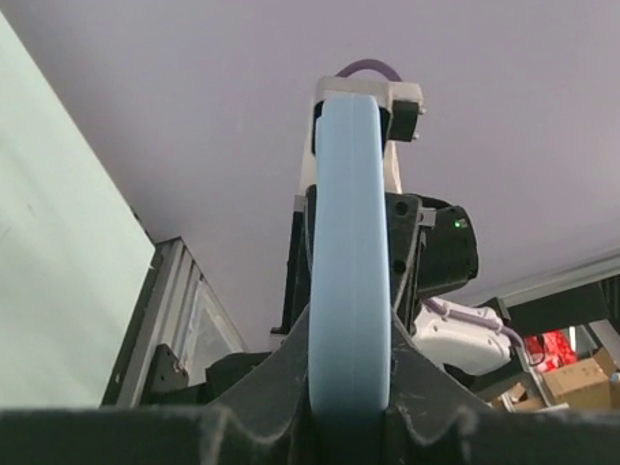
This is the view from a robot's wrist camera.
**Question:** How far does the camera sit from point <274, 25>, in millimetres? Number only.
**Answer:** 666

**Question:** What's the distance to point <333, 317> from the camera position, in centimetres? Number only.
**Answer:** 8.4

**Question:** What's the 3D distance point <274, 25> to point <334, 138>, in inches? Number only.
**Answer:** 23.9

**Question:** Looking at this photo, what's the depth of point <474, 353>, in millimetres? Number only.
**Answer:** 495

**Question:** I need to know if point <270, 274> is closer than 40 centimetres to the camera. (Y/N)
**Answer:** N.

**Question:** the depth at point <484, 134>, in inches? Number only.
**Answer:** 29.6

